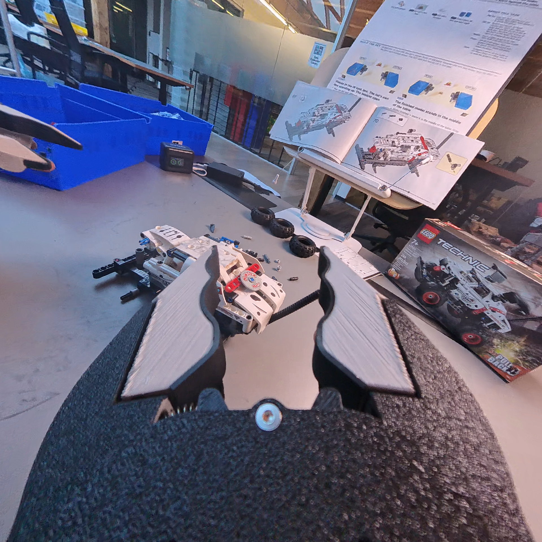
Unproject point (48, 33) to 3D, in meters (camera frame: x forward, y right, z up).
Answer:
(2.890, -2.826, 3.016)

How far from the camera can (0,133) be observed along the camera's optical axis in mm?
217

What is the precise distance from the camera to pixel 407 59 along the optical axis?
0.428 meters

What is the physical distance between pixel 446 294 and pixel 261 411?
0.482 m

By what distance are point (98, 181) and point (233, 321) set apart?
0.428 metres

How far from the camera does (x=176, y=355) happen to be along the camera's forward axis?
0.228 ft

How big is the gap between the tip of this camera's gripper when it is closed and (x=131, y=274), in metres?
0.218

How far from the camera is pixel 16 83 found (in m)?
0.432

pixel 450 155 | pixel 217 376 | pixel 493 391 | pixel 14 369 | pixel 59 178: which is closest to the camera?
pixel 217 376

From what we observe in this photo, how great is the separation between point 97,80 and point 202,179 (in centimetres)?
327.7

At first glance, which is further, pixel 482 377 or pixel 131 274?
pixel 482 377

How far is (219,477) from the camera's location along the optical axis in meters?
0.043

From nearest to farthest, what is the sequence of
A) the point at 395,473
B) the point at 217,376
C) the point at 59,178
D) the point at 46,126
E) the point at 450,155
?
the point at 395,473 < the point at 217,376 < the point at 46,126 < the point at 59,178 < the point at 450,155

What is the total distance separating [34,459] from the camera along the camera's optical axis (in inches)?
5.63

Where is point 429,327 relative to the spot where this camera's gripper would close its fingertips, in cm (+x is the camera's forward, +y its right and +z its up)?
(25.2, 28.2, -11.5)

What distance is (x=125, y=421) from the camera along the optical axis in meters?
0.054

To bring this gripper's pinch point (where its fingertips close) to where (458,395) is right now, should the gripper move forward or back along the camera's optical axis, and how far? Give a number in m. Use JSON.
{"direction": "back", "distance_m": 0.093}

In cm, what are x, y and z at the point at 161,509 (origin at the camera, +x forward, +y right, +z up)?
(3.9, -1.9, -4.1)

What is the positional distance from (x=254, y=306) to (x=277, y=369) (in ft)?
0.286

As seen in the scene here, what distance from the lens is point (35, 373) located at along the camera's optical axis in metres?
0.177

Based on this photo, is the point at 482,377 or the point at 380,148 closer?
the point at 482,377

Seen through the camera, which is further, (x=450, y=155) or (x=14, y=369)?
(x=450, y=155)

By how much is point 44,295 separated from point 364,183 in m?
0.493

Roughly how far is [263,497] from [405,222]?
2.443m

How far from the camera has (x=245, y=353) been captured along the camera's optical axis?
9.82 inches

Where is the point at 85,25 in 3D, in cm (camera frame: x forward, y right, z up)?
(377.7, -308.7, 407.2)

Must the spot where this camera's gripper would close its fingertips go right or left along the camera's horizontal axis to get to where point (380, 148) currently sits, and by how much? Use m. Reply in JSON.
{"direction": "right", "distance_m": 0.207}
